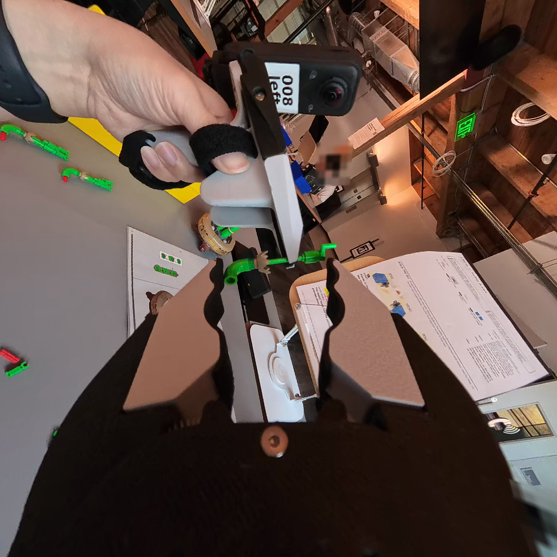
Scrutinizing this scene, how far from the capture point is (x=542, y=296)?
10.825ft

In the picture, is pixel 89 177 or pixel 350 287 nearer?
pixel 350 287

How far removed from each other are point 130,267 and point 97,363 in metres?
0.144

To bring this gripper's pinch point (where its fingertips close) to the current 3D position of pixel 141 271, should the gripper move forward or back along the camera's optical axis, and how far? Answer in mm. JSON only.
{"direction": "forward", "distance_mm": 216}

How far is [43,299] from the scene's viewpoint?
0.818ft

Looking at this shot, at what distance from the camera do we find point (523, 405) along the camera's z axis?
2.987 metres

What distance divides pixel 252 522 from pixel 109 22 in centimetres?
23.2

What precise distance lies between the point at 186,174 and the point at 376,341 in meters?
0.176

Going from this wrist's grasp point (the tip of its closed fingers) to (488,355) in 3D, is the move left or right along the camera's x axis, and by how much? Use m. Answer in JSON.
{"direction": "right", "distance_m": 0.368}

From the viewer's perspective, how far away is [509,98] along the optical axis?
309.1 centimetres

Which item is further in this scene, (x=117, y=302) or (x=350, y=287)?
(x=117, y=302)

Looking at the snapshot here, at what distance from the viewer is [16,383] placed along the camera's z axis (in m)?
0.208

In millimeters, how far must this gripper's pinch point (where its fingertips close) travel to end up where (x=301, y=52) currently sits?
166

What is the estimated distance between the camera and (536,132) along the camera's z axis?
2963 millimetres

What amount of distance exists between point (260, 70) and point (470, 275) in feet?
1.989

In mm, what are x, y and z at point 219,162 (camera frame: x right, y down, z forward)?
(-37, -73, 146)

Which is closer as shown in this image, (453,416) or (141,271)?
(453,416)

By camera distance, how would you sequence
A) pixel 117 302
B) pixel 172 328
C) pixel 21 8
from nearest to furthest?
pixel 172 328 → pixel 21 8 → pixel 117 302

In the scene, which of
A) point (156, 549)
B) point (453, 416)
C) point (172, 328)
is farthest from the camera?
point (172, 328)

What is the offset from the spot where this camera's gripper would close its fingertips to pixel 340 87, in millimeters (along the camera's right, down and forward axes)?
(52, -143, 37)

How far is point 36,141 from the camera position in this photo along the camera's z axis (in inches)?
12.07

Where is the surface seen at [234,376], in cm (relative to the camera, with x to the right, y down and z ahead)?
(-8.3, 18.5, 44.3)

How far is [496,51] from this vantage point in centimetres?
238.2

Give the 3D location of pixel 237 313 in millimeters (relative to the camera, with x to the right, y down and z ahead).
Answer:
(-95, 81, 537)

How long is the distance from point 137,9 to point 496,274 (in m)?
4.996

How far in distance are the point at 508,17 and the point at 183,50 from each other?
159.24 inches

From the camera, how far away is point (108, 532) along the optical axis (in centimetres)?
3.9
